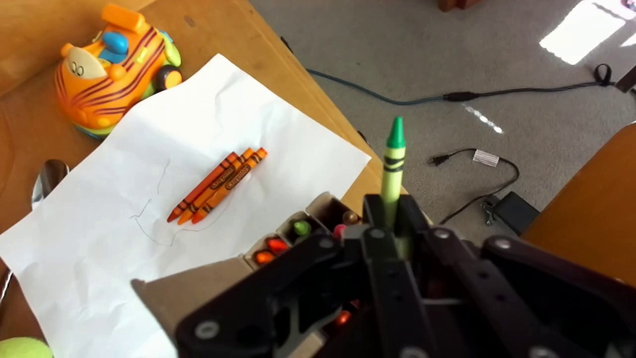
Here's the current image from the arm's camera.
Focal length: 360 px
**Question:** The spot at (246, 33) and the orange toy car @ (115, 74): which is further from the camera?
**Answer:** The spot at (246, 33)

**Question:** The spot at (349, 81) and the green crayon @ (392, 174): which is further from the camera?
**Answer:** The spot at (349, 81)

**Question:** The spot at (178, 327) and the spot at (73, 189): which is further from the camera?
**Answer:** The spot at (73, 189)

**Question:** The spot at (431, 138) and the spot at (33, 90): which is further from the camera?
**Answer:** The spot at (431, 138)

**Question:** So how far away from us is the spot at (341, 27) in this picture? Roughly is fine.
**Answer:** 131 centimeters

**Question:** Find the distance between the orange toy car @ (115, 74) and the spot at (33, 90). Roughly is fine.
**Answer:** 16 centimeters

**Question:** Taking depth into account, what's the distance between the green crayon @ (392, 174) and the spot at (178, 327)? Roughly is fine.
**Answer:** 11 centimeters

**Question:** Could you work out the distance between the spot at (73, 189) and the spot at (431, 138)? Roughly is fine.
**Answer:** 97 centimeters

